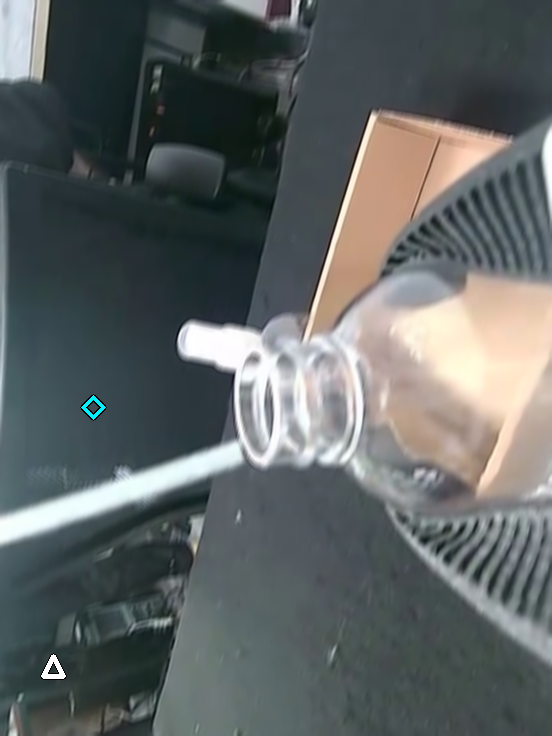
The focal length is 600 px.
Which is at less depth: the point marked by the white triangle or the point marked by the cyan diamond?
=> point marked by the cyan diamond
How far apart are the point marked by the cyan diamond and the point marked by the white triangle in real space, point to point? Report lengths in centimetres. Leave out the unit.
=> 170.7
